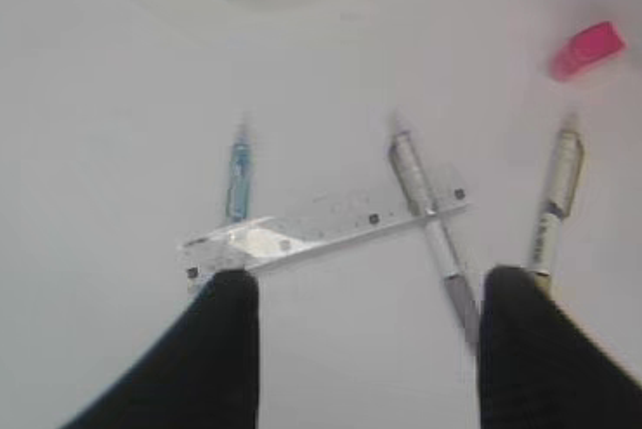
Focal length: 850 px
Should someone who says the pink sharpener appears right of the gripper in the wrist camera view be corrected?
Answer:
No
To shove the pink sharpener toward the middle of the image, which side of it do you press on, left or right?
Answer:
Right
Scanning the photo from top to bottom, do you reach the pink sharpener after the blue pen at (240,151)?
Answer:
No
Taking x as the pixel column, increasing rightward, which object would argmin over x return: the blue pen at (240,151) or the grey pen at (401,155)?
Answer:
The blue pen
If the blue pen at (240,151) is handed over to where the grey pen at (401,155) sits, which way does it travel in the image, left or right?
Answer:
Right
